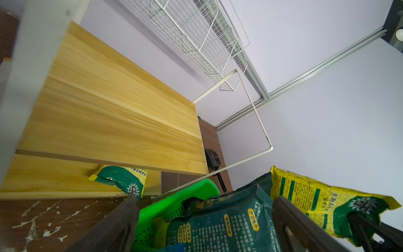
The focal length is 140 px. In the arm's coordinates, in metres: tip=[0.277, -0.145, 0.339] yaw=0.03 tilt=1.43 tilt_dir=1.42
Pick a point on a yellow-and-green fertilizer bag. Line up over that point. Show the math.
Yellow-and-green fertilizer bag: at (316, 196)
Where the gripper would land: (113, 238)
Offset right in the image ≈ 0.183 m
Offset up in the image ≈ 0.052 m
Image right, in the arm's axes = (cos(yaw), sin(yaw)) = (cos(0.03), sin(0.03)) = (1.000, 0.030)
Image up, in the arm's axes = (-sin(yaw), cos(yaw)) = (-0.030, 1.000)
Move = offset right × image right + offset up × image up = 0.183 × (1.000, 0.030) + 0.052 × (-0.030, 1.000) = (0.181, 0.057) m
Goal = tip + move = (0.277, -0.145) + (0.181, 0.057) = (0.458, -0.088) m
Distance to move = √(0.181² + 0.057²) = 0.190 m
Lined up before moving (within 0.02 m)? 0.190 ≥ 0.02, so no
